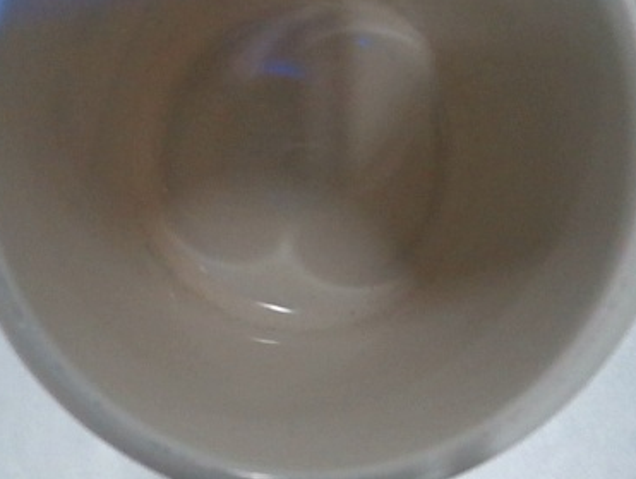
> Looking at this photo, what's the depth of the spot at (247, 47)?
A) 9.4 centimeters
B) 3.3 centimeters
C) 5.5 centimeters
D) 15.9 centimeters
D)
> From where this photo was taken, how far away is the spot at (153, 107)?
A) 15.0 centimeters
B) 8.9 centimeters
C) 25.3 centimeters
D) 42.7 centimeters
A)
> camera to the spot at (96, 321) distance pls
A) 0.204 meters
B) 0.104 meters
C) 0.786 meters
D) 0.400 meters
B)
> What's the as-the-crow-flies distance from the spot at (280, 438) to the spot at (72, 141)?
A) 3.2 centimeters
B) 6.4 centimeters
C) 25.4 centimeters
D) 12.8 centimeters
B)
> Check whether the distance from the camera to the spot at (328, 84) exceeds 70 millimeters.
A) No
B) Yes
B)
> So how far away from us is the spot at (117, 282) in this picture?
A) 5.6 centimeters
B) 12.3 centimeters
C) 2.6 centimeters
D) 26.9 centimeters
B)
